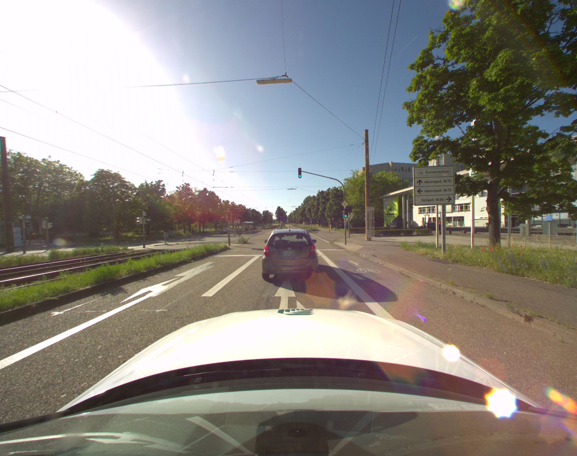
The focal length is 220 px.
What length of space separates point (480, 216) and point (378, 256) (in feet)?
219

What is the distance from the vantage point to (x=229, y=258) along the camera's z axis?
1105cm

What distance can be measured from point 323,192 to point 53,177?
68630 mm

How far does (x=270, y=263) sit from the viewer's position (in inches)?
239

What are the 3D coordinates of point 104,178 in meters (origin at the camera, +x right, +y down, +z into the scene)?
(-33.54, -8.55, 38.48)

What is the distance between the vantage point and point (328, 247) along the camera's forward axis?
1684 centimetres

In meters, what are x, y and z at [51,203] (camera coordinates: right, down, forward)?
(-55.99, -5.23, 50.12)

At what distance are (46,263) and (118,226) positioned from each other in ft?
121

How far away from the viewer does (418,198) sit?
10143 millimetres

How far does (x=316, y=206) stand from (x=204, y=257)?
65.7 meters

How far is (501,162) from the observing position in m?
10.5

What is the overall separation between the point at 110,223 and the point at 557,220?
175 feet

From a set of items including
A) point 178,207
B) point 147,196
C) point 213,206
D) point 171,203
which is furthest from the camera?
point 213,206

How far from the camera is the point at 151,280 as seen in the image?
6569 mm

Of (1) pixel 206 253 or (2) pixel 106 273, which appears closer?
(2) pixel 106 273

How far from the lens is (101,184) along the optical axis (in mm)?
37569

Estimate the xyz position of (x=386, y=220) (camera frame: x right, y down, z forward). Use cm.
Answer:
(2251, -158, 5178)

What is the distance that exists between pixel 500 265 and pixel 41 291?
473 inches

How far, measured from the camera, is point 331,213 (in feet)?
183

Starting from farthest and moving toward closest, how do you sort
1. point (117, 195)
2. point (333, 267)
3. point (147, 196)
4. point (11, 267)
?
point (147, 196) → point (117, 195) → point (11, 267) → point (333, 267)

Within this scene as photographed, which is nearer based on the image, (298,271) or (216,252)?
(298,271)

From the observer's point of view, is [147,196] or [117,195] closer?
[117,195]

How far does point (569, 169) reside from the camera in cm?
831
